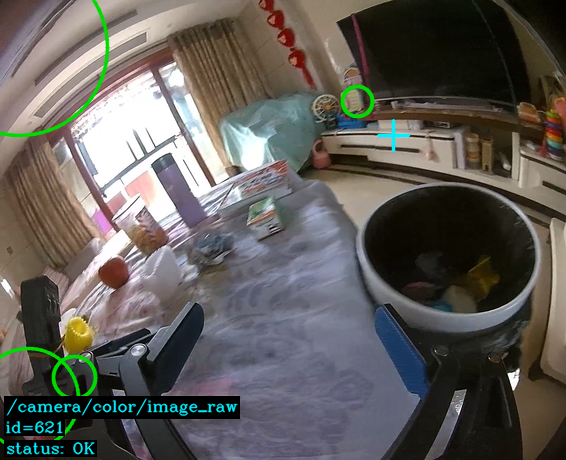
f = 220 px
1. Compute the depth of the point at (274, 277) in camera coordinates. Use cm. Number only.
25.0
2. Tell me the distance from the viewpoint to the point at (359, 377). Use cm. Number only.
13.0
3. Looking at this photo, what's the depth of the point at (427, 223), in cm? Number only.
24.5
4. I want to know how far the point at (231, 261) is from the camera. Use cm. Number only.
31.0
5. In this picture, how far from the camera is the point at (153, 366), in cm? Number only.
6.1
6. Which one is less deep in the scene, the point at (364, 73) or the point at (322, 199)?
point at (322, 199)
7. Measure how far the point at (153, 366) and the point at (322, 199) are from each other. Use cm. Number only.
33.0
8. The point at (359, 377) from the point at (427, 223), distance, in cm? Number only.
21.5
